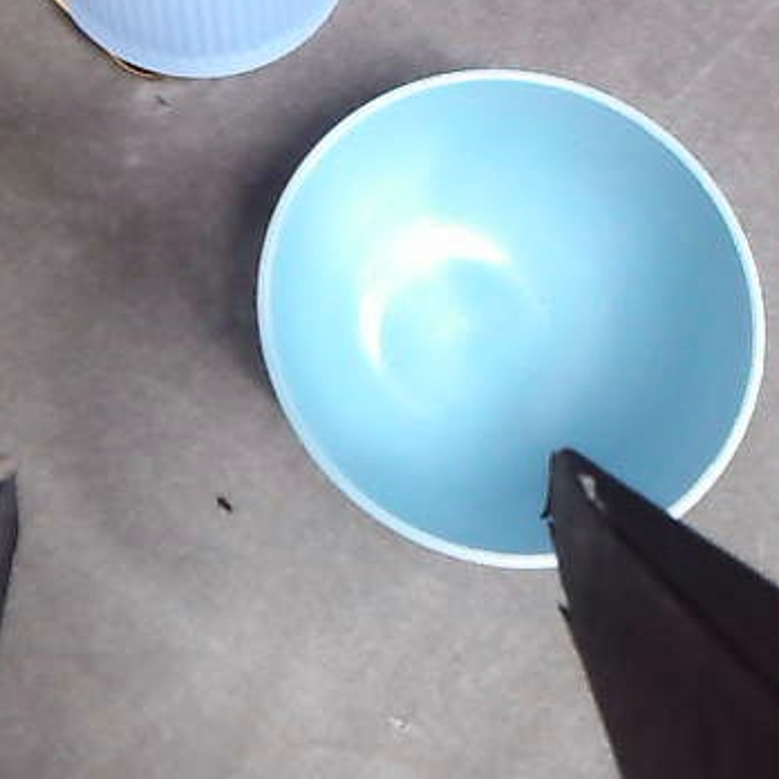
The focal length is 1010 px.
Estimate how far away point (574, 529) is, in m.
0.11
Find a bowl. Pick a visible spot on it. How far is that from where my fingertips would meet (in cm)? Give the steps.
Where the fingertips would meet: at (293, 487), depth ≈ 12.3 cm
Bowl: at (518, 312), depth ≈ 30.1 cm
Ahead = object depth - fingertip depth = 30.1 - 12.3 = 17.8 cm
Right of the fingertips ≈ 6.8 cm
Down from the fingertips ≈ -0.9 cm
Distance = √(ahead² + right² + down²) = √(17.8² + 6.8² + (-0.9)²) = 19.1 cm
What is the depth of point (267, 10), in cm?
26.2
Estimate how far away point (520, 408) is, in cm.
29.1
